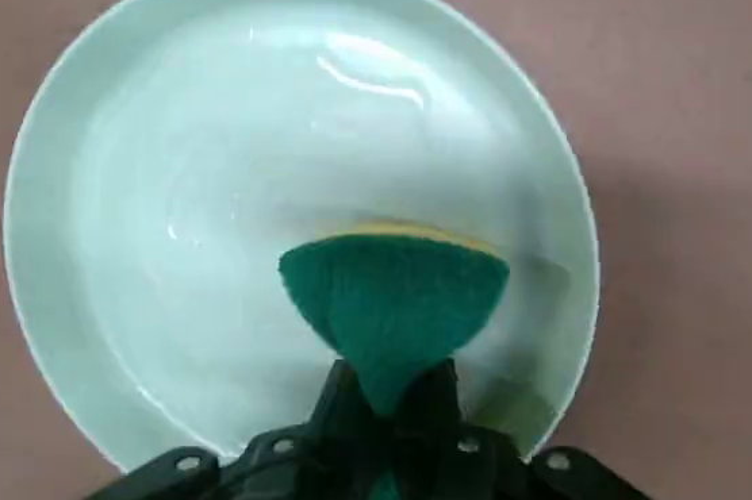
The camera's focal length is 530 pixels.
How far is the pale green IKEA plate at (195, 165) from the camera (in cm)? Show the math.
Physical size ≈ 17.7 cm
Edges: (4, 220), (587, 196)
Apparent size = √((587 - 4)² + (220 - 196)²) = 583 px
Distance from the camera = focal length · physical size / apparent size = 530 · 17.7 / 583 = 16.1 cm
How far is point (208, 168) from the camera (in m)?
0.170
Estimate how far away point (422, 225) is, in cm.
16.5
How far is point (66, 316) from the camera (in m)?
0.174
